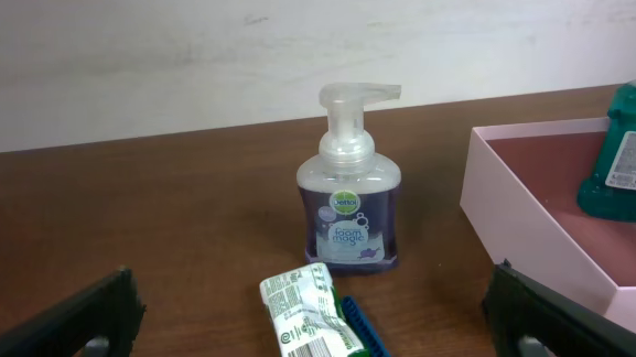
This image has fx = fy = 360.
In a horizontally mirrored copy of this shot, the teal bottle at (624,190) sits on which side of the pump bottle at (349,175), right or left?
left
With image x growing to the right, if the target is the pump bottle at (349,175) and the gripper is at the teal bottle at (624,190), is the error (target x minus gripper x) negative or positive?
negative
